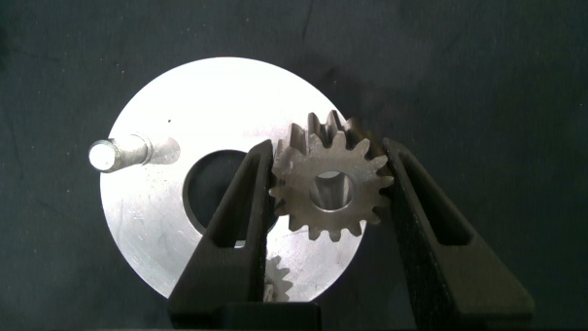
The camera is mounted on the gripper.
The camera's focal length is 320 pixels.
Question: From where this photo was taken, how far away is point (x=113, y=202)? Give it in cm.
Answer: 17 cm.

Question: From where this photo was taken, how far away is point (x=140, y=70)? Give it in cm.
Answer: 16 cm.

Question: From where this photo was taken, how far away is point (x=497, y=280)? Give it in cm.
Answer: 7 cm.

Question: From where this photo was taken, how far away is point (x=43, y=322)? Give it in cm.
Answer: 19 cm.

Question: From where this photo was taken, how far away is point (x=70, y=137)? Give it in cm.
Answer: 17 cm.

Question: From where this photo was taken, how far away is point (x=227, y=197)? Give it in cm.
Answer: 9 cm.

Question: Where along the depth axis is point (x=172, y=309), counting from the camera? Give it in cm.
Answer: 6 cm.

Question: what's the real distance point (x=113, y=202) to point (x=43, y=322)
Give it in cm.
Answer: 10 cm.

